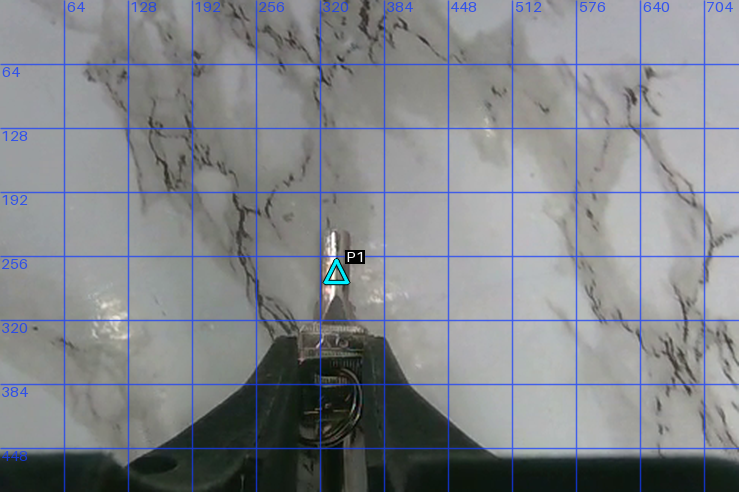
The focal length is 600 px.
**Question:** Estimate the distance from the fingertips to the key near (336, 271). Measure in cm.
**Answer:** About 2.2 cm

